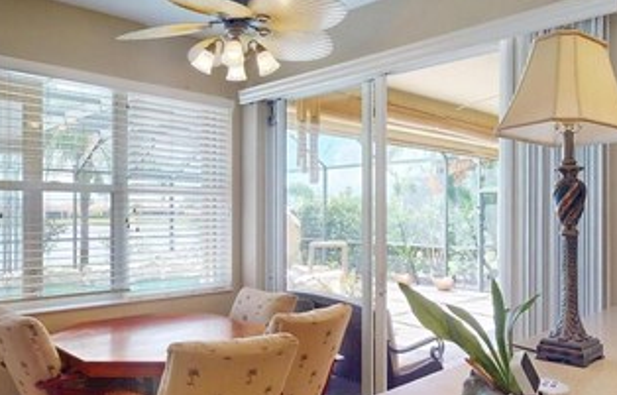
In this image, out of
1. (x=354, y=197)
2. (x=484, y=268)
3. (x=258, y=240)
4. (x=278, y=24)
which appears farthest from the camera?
(x=258, y=240)

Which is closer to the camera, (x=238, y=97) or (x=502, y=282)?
(x=502, y=282)

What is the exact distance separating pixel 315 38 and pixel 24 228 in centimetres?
210

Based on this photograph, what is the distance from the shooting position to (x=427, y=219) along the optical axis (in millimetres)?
3165

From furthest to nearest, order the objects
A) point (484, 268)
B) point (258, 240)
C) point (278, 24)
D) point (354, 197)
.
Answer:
point (258, 240), point (354, 197), point (484, 268), point (278, 24)

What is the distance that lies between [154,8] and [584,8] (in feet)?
8.18

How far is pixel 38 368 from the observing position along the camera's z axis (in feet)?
8.28

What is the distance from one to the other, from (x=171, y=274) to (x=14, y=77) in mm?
1579

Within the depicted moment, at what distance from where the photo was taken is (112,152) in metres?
3.59

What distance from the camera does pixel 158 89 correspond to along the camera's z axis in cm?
375

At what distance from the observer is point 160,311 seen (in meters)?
3.72

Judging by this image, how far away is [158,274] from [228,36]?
1.98m

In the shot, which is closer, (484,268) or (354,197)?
(484,268)

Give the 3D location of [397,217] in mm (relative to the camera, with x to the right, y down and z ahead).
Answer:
(544, 121, 3239)

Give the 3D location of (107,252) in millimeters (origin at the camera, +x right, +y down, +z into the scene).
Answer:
(-1318, 365, 3590)

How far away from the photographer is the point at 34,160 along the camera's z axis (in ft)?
10.8

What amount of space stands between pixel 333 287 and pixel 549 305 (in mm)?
1482

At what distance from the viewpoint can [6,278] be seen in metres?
3.18

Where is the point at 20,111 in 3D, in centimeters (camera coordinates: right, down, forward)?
(-168, -50, 325)

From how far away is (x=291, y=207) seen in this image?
3.87m

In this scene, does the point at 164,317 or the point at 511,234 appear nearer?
the point at 511,234

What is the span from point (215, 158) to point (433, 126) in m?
1.67

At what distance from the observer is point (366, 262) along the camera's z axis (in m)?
3.28
